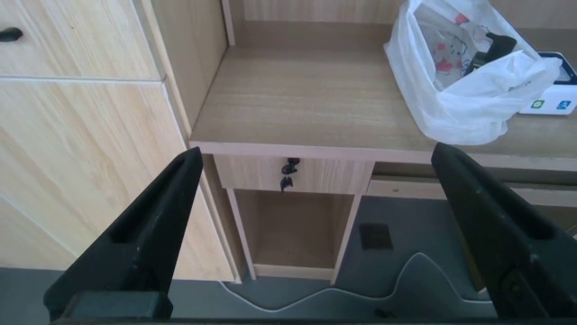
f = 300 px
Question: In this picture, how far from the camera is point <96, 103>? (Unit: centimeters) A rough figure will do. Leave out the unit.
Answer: 41

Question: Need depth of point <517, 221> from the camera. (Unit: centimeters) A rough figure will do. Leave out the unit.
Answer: 9

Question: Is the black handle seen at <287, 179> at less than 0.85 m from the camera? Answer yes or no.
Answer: yes

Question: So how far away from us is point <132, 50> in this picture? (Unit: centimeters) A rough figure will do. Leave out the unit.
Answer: 35

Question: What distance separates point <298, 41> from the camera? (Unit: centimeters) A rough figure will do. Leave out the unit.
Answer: 65

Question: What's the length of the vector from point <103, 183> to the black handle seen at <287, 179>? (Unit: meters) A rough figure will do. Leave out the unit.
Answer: 0.34

